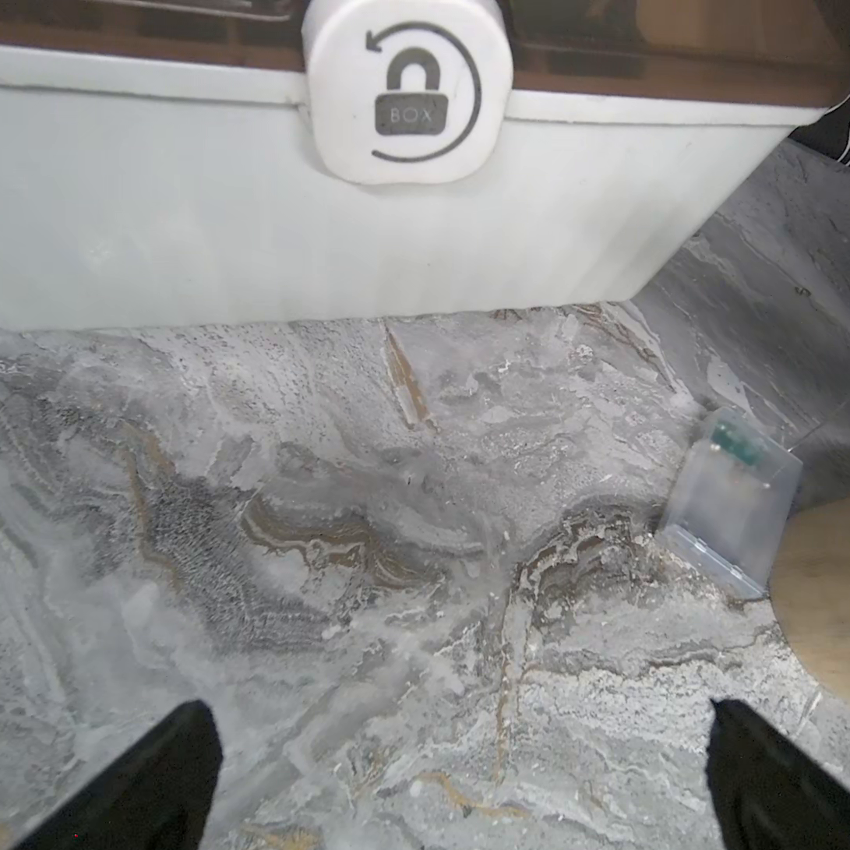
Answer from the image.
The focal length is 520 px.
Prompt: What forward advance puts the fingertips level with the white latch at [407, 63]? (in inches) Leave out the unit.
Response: 3.3

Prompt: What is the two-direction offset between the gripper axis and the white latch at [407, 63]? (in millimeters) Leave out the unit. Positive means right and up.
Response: -14, 107

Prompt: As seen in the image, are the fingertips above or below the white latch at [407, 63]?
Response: below

